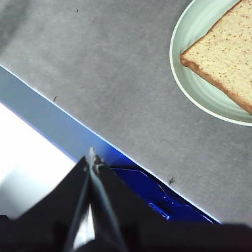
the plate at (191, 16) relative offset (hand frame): right 13cm, up 4cm, forward 28cm
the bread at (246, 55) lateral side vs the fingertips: right
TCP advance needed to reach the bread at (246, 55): 21cm
